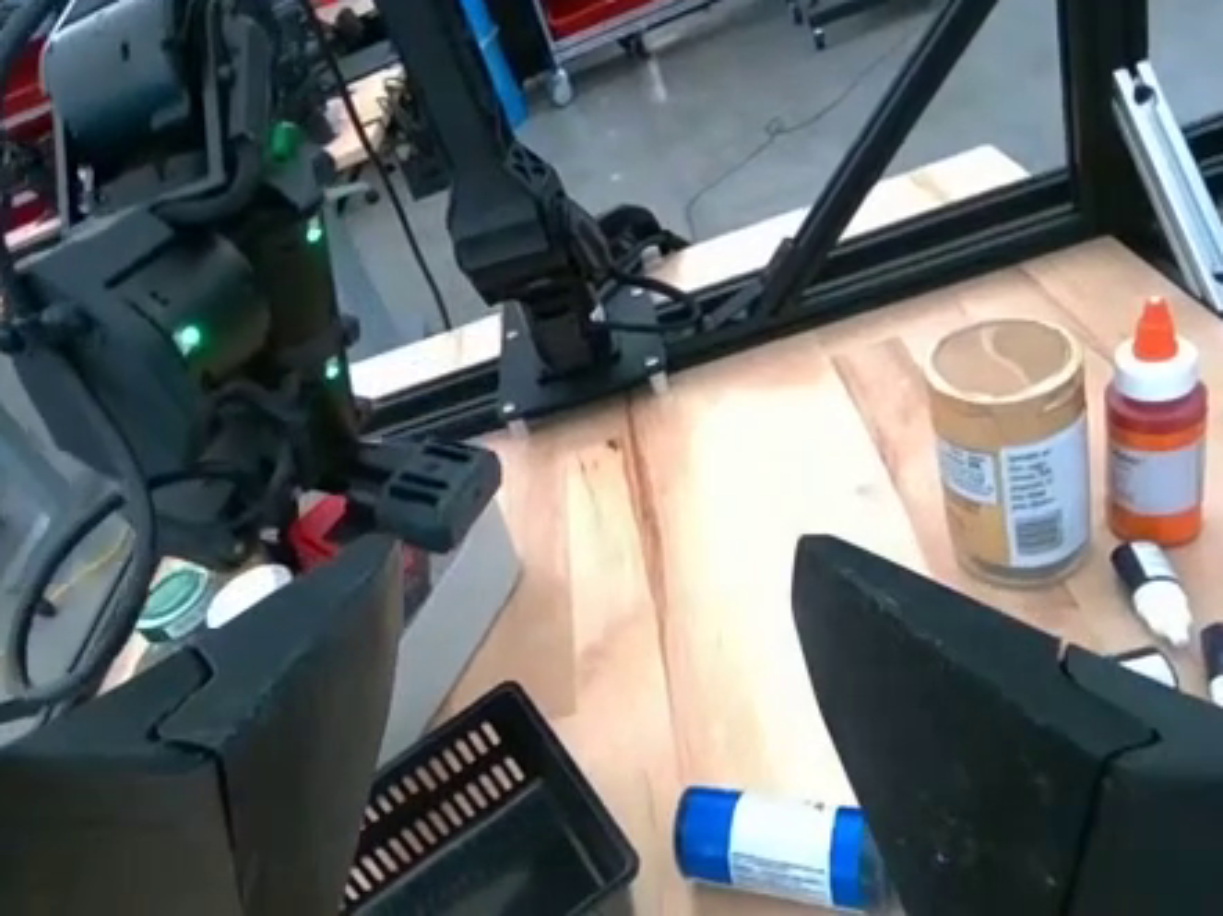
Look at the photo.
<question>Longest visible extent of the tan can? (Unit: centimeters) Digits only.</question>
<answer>11.9</answer>
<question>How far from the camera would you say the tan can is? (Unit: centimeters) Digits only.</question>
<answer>36.8</answer>
